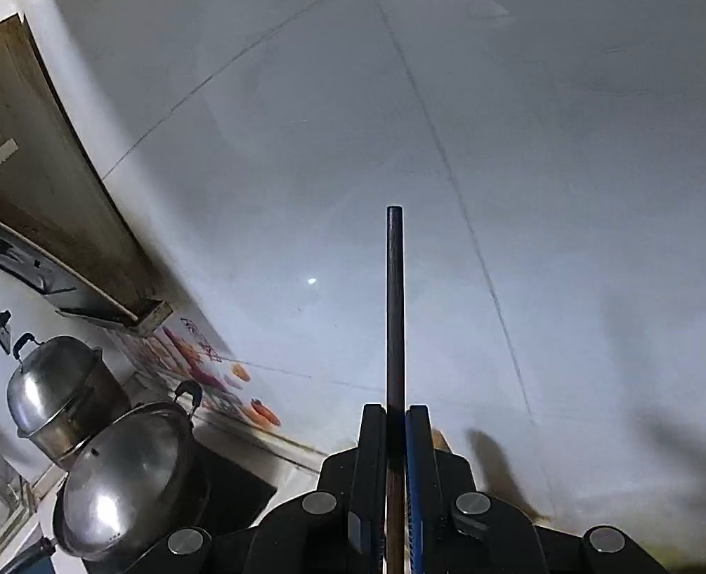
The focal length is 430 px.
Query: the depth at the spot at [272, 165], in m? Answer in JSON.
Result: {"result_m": 0.275}
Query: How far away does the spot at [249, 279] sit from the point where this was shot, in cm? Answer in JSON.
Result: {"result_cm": 39.0}
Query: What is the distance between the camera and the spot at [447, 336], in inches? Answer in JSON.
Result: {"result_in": 11.1}
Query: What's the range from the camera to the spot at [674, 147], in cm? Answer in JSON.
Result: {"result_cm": 12.9}
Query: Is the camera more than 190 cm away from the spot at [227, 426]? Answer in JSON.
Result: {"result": false}
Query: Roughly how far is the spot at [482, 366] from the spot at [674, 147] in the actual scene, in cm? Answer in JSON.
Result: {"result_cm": 19.0}
